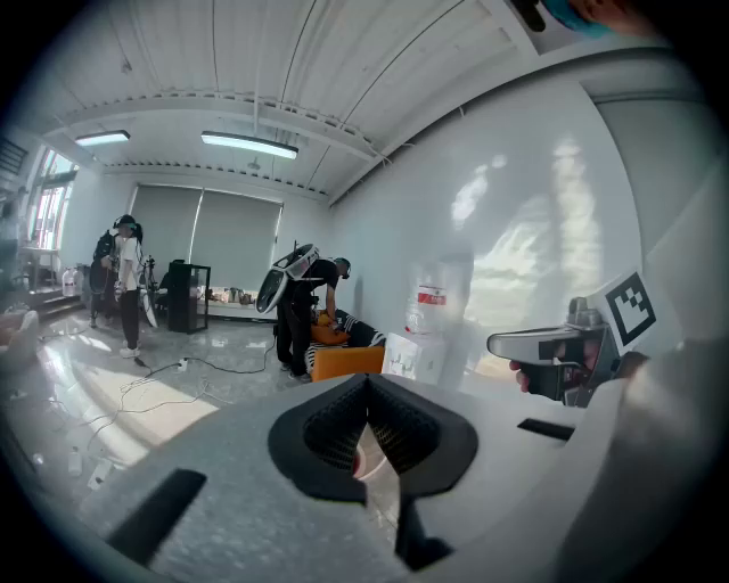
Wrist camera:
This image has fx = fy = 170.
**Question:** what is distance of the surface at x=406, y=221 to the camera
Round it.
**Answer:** ~1.6 m.

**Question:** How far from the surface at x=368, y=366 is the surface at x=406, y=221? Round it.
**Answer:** ~1.4 m.

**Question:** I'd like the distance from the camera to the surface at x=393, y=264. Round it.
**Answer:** ~1.7 m.

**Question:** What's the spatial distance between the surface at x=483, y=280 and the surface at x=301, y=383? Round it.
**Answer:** ~1.9 m.

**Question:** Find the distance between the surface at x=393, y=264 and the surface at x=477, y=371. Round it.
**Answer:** ~1.2 m.

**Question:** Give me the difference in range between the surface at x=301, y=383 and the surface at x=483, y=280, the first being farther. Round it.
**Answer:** ~0.7 m.

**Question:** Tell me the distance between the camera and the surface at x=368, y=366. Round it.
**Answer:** ~1.5 m.

